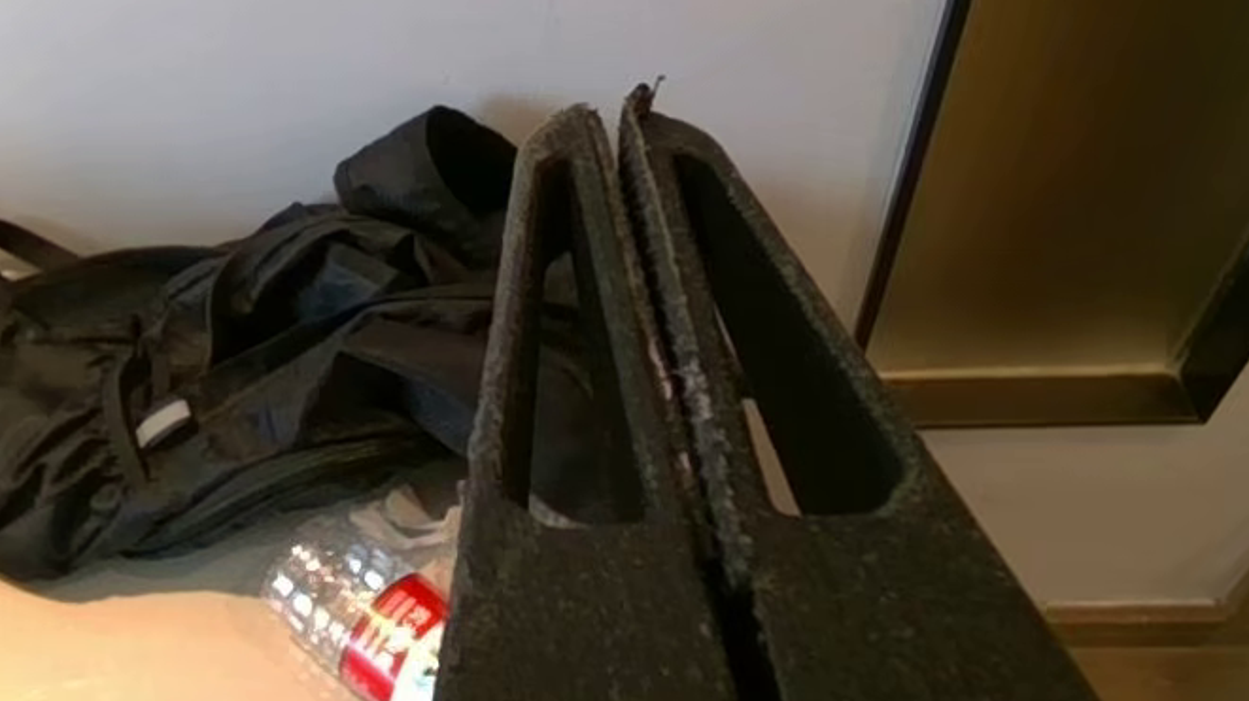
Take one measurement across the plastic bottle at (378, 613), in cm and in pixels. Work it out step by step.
Actual span ≈ 7.2 cm
Opposite edges: (330, 672), (416, 569)
Apparent span = √((416 - 330)² + (672 - 569)²) = 134 px
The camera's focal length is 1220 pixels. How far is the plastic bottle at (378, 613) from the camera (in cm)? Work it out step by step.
Distance from the camera = focal length × actual span / apparent span = 1220 × 7.2 / 134 = 65.6 cm
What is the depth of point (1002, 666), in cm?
7.1
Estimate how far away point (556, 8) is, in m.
0.702
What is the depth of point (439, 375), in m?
0.630
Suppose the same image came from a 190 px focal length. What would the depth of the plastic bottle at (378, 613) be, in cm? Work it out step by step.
Distance from the camera = focal length × actual span / apparent span = 190 × 7.2 / 134 = 10.2 cm
